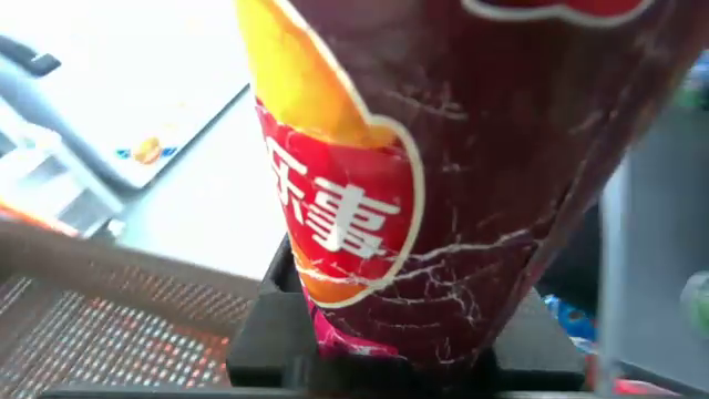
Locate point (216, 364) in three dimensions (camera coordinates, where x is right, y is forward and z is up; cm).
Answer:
(-12.9, 34.0, -15.1)

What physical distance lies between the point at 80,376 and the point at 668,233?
0.51m

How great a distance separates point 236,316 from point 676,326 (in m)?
0.31

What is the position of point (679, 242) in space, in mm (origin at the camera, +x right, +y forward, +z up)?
(214, 236, -25)

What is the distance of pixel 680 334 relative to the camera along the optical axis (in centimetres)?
19.9

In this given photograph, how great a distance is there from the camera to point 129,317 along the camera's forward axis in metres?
0.38

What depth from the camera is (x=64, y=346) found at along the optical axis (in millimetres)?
374

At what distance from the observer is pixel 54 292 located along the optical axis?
417 mm

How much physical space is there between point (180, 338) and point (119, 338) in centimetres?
6.8

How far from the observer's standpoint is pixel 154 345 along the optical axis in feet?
1.19

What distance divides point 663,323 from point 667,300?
16 mm

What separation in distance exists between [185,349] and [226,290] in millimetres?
101

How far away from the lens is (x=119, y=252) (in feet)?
1.14

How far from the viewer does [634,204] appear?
0.847 feet

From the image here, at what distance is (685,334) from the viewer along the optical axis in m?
0.20

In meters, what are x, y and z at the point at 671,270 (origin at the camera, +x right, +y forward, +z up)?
(0.199, 0.224, -0.042)

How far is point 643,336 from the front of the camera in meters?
0.20
